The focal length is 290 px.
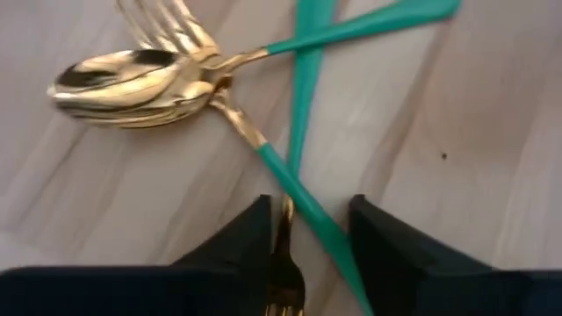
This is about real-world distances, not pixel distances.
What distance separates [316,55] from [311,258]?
0.214ft

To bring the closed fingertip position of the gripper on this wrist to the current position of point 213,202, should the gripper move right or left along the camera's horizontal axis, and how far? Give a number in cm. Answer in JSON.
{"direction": "left", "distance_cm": 3.1}

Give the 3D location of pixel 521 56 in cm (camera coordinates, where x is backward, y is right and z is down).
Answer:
(-10.6, 9.0, -3.9)

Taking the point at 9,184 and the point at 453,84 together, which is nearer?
the point at 9,184

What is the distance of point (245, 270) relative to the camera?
0.062m

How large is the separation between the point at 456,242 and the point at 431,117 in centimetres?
4.3

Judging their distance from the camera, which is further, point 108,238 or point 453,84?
point 453,84

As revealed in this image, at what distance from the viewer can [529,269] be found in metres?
0.092

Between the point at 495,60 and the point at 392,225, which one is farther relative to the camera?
the point at 495,60

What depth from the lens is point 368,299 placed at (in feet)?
0.274

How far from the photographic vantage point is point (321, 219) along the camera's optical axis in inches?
3.33

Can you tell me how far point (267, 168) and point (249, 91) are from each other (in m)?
0.025

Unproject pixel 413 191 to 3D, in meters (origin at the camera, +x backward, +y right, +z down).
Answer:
(-0.093, 0.043, 0.011)

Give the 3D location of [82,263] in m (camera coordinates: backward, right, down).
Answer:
(-0.081, -0.057, 0.030)

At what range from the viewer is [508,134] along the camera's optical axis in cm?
10.0

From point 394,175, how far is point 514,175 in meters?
0.045

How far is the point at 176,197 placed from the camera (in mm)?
85

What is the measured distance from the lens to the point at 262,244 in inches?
3.11

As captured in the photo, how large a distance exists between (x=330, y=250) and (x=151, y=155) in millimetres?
61

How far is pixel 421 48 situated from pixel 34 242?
0.140 metres

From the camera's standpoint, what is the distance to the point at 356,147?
9.2cm

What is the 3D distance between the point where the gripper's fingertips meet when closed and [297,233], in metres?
0.024

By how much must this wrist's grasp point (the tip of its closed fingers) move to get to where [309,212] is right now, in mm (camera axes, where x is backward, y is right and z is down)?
(25, -3, -2)

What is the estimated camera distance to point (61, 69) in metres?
0.088
